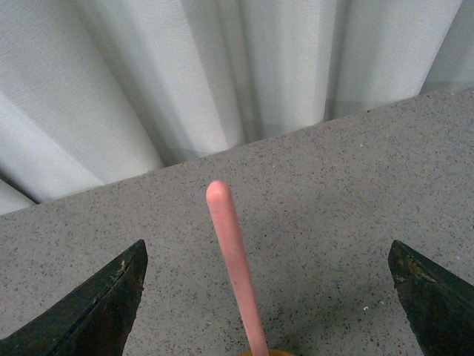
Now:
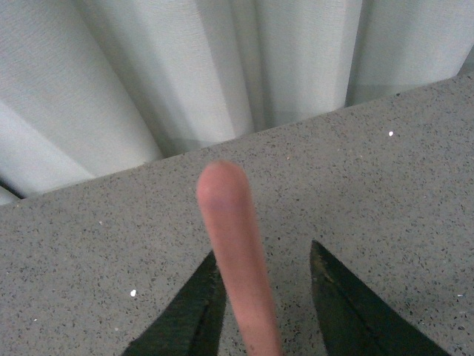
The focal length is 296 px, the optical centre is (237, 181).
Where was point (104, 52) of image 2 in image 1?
[116, 78]
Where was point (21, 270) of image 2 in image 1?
[41, 266]
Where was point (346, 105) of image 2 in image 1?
[324, 120]
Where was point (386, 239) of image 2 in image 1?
[354, 235]
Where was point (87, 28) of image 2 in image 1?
[103, 60]
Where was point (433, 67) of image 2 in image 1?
[398, 88]
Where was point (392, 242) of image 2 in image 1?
[359, 237]
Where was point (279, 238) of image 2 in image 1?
[265, 235]
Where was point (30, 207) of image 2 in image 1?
[46, 211]
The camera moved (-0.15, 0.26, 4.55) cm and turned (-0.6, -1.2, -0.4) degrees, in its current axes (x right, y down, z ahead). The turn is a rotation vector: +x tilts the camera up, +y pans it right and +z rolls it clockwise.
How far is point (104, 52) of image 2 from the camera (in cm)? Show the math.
Match in image 1: (116, 78)
Lens distortion: small
Corrected for the turn = (116, 78) rotated by (0.6, 1.2, 0.4) degrees = (123, 75)
Disparity in y = 75 - 52 = 23 px
Pixels from centre = 75 - 181 = -106 px
Depth = (focal length × move down - pixels from centre × move ahead) / disparity = (296 × 0.26 - (-106) × 4.55) / 23 = (76.96 - (-482.3)) / 23 = 559.26 / 23 = 24.3 cm
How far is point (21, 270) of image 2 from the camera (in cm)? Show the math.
Match in image 1: (41, 266)
Lens distortion: small
Corrected for the turn = (41, 266) rotated by (0.6, 1.2, 0.4) degrees = (50, 260)
Disparity in x = 50 - 21 = 29 px
Pixels from centre = 50 - 237 = -187 px
Depth = (focal length × move right - pixels from centre × move ahead) / disparity = (296 × (-0.15) - (-187) × 4.55) / 29 = (-44.4 - (-850.85)) / 29 = 806.45 / 29 = 27.8 cm
